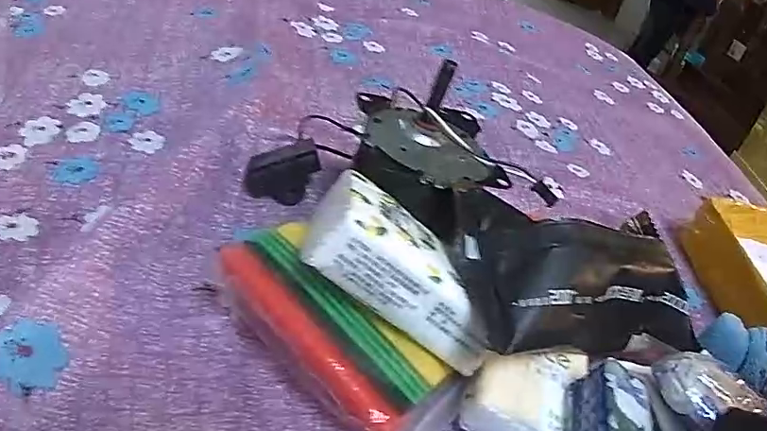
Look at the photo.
Query: If the image were rotated 180 degrees in its own plane, which side of the black pouch @ (547, 283) would the patterned white tissue pack @ (368, 245) be on, right or left?
Result: right
Query: To help someone find the patterned white tissue pack @ (368, 245), should I tell them to look right of the black pouch @ (547, 283) in the image?
Result: no
